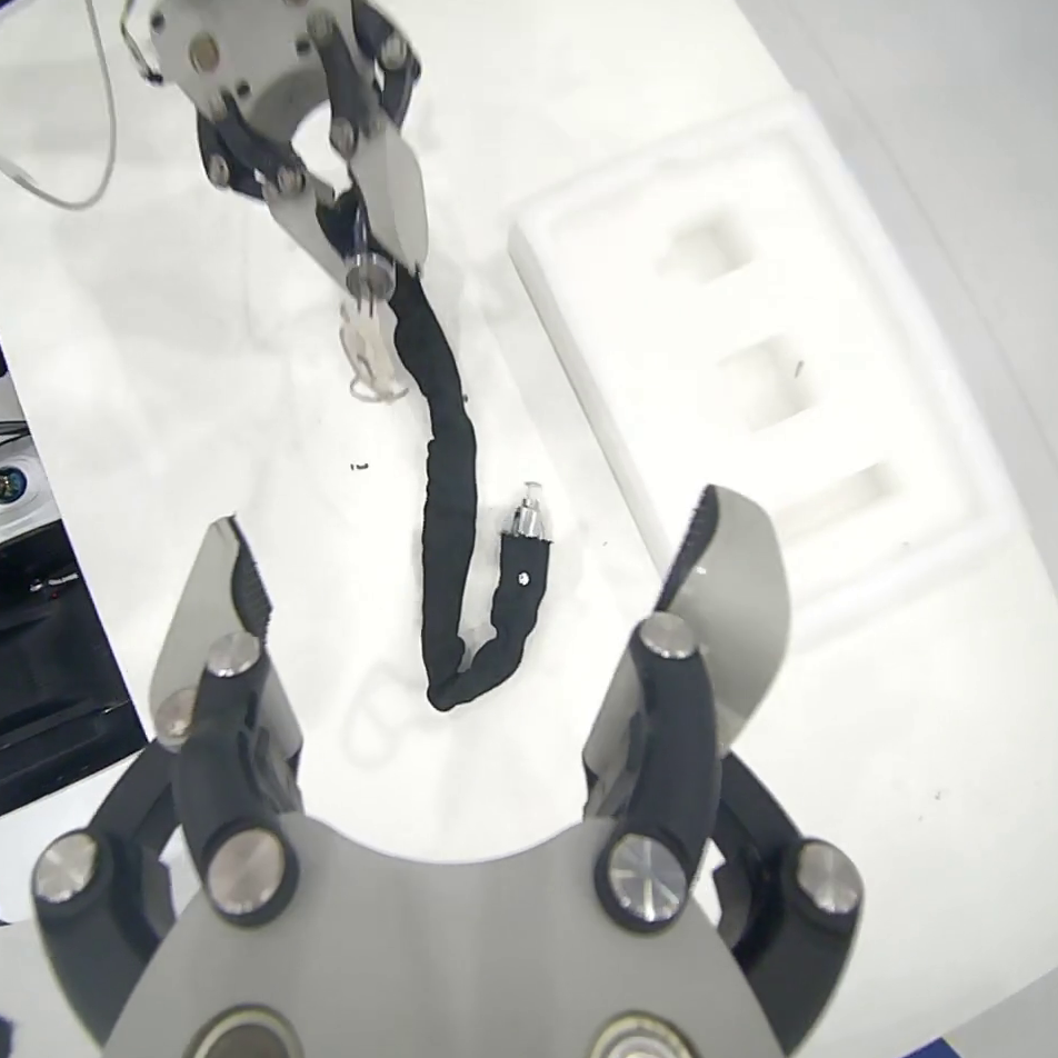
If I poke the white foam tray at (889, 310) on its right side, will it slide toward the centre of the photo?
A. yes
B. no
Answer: A. yes
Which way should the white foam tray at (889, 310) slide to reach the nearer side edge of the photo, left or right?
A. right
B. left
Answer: A. right
